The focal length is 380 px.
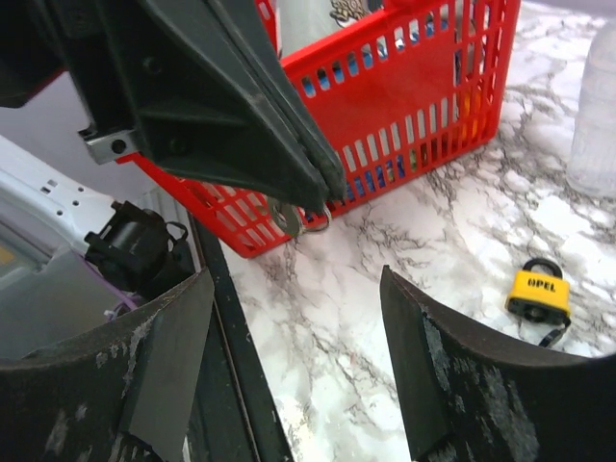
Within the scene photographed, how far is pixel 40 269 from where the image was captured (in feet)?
2.278

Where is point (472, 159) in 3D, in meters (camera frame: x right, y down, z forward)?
(0.214, -0.098, 0.499)

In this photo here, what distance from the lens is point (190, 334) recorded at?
12.1 centimetres

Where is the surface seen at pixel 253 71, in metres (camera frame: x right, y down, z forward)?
(-0.018, -0.050, 0.117)

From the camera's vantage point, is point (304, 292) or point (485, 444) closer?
point (485, 444)

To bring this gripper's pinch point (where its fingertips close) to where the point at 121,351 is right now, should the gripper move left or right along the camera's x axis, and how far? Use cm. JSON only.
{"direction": "left", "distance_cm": 3.3}

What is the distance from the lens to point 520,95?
546 mm

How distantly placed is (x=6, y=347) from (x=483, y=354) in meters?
0.738

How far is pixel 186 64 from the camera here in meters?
0.128

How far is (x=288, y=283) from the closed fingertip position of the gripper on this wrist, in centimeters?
32.8

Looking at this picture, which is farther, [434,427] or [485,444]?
[434,427]

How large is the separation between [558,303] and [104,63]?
36.3 centimetres

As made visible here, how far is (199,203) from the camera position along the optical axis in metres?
0.416

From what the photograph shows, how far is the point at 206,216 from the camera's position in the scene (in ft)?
1.418

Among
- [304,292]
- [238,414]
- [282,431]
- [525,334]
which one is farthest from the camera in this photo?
[304,292]

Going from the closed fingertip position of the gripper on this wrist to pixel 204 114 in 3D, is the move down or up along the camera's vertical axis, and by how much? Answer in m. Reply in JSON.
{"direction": "up", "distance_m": 0.061}

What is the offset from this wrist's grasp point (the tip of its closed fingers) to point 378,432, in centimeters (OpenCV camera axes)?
(6.6, 15.6, 18.1)

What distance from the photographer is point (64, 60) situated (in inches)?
5.17

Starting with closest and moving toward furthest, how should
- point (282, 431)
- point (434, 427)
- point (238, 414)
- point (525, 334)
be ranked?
point (434, 427) → point (525, 334) → point (282, 431) → point (238, 414)

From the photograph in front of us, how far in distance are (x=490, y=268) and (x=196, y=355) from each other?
1.139 ft

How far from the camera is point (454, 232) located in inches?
17.14

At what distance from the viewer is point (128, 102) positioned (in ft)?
0.449

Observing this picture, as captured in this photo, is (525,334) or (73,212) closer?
(525,334)

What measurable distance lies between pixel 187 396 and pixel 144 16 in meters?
0.125

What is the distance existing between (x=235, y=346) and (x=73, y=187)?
0.824 ft

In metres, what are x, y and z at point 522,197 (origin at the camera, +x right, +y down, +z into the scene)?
(0.244, -0.041, 0.433)

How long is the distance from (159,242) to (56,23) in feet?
1.136
